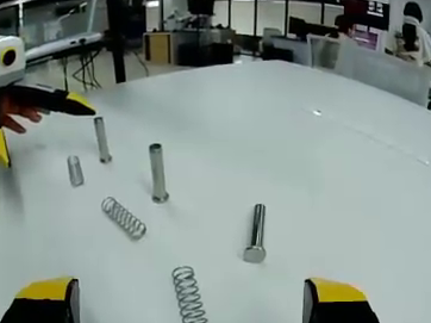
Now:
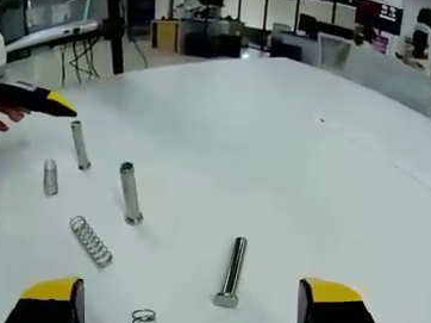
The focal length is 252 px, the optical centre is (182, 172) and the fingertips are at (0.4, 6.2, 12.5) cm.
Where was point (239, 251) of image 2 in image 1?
[259, 214]
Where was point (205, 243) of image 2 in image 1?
[227, 212]
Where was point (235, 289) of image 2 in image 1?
[260, 244]
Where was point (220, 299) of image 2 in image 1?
[250, 253]
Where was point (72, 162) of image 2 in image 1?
[93, 157]
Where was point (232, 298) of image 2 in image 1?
[260, 250]
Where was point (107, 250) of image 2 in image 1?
[141, 223]
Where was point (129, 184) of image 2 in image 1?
[157, 163]
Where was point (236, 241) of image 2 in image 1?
[255, 207]
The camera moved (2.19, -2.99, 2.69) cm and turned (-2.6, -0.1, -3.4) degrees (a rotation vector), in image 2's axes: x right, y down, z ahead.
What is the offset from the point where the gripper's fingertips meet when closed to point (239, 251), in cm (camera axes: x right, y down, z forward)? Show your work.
Match in image 1: (259, 214)
Lens distortion: small
Without the rotation = (259, 214) rotated by (2.6, 0.1, 3.4) degrees = (257, 207)
Disparity in y = 207 - 251 = -44 px
Pixels from centre = 207 - 172 = 35 px
Depth = (focal length · move down - pixels from centre · move ahead) / disparity = (252 · (-2.99) - 35 · 2.69) / (-44) = (-753.48 - 94.15) / (-44) = -847.63 / (-44) = 19.3 cm
Right of the camera ≈ 4.6 cm
Down from the camera ≈ 6.3 cm
Offset = (right, down, depth) - fingertips = (4.6, 6.3, 19.3) - (0.4, 6.2, 12.5) = (4.2, 0.1, 6.8) cm
Between the fingers? no
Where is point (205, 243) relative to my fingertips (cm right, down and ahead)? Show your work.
Match in image 1: (227, 212)
Lens distortion: small
Without the rotation = (227, 212) rotated by (2.6, 0.1, 3.4) degrees = (225, 203)
Disparity in y = 203 - 243 = -40 px
Pixels from centre = 203 - 172 = 31 px
Depth = (focal length · move down - pixels from centre · move ahead) / disparity = (252 · (-2.99) - 31 · 2.69) / (-40) = (-753.48 - 83.39) / (-40) = -836.87 / (-40) = 20.9 cm
Right of the camera ≈ 2.0 cm
Down from the camera ≈ 6.1 cm
Offset = (right, down, depth) - fingertips = (2.0, 6.1, 20.9) - (0.4, 6.2, 12.5) = (1.6, -0.1, 8.4) cm
Between the fingers? no
